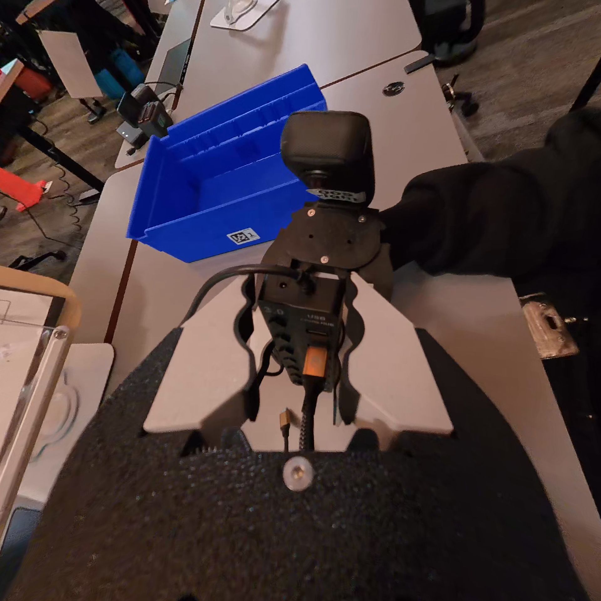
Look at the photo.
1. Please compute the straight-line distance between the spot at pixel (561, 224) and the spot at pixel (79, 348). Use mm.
691 millimetres
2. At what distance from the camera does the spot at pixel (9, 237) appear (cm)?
245.3 centimetres
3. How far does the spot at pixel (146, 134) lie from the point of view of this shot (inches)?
24.4 inches
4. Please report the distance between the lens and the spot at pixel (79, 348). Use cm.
45.2 centimetres
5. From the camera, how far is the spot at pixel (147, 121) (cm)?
58.9 centimetres
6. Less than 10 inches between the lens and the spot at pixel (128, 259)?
no
